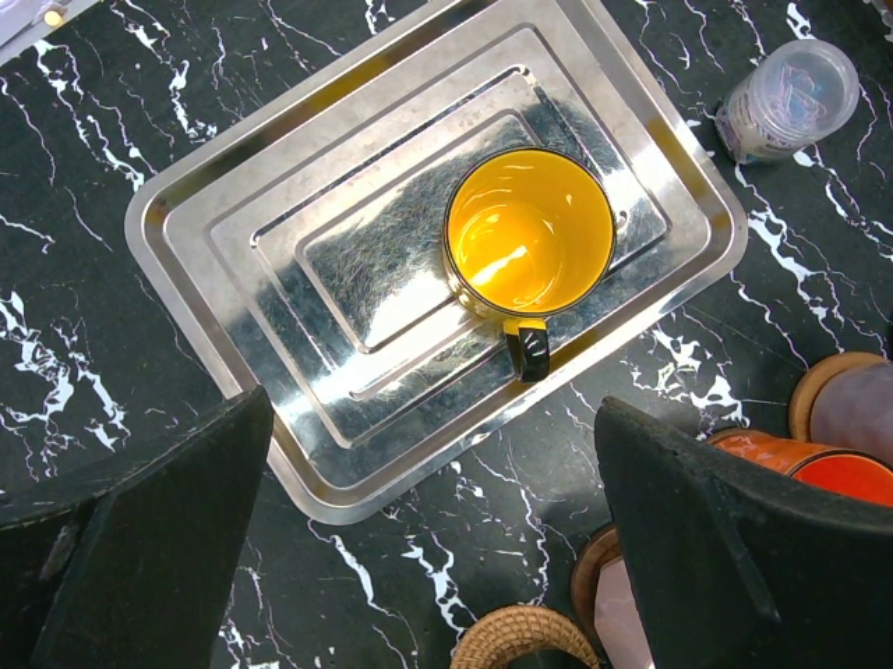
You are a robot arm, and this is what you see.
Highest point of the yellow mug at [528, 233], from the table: 0.09 meters.
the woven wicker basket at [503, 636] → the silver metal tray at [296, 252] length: 0.28 meters.
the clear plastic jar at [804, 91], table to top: 0.06 meters.
